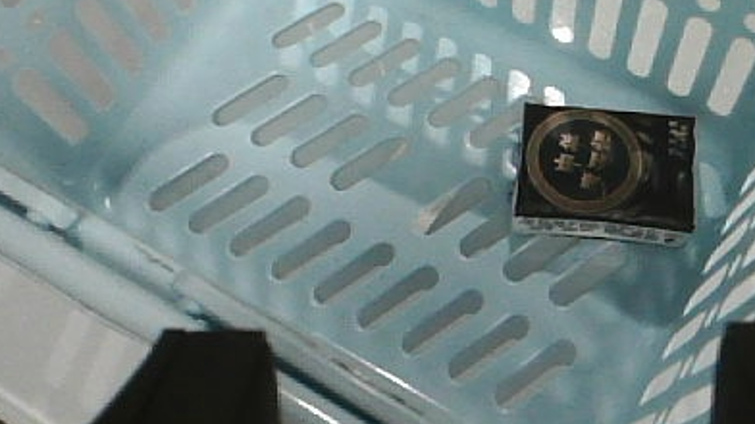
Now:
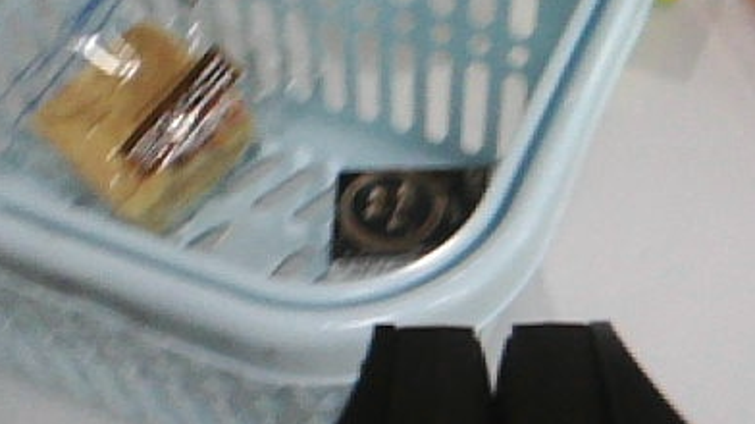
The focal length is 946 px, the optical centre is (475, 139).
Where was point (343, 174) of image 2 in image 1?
[529, 104]
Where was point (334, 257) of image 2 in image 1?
[518, 212]
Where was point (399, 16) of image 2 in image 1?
out of view
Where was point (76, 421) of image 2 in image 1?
hidden
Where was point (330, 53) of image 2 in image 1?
out of view
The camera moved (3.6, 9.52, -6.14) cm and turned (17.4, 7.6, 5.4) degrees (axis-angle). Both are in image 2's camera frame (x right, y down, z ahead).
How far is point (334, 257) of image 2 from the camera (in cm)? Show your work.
Same point in image 1: (518, 212)
Lens distortion: small
With the camera's turn undone = (518, 212) rotated by (-17.4, -7.6, -5.4) degrees = (412, 519)
Parallax in y = 519 - 257 = 262 px
Pixels from centre = 519 - 139 = 380 px
Depth = (focal length * move down - pixels from centre * move ahead) / parallax = (946 * 9.52 - 380 * (-6.14)) / 262 = (9005.92 - (-2333.2)) / 262 = 11339.12 / 262 = 43.3 cm
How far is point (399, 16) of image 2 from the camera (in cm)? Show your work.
Same point in image 1: out of view, so can't triangulate
Depth: about 43.2 cm
